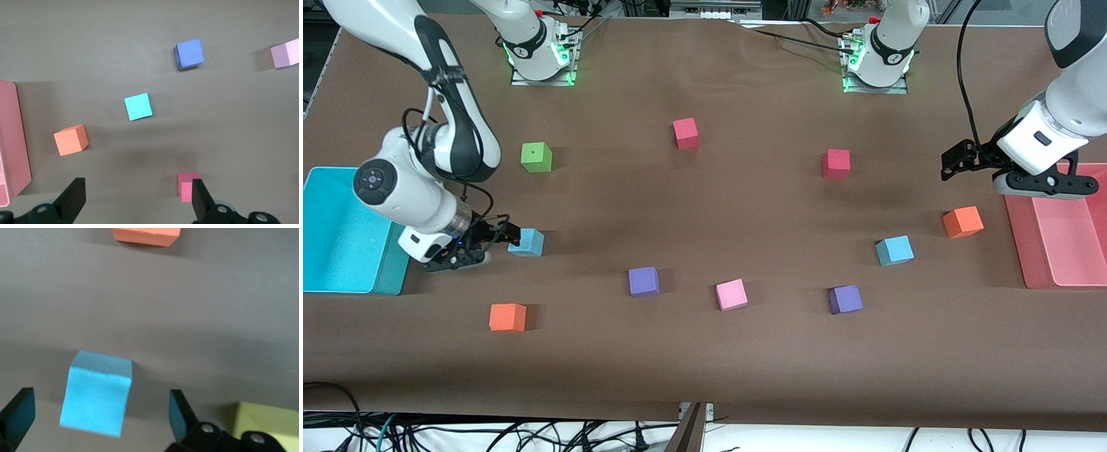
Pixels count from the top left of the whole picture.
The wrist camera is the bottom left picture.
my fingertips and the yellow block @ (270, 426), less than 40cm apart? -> yes
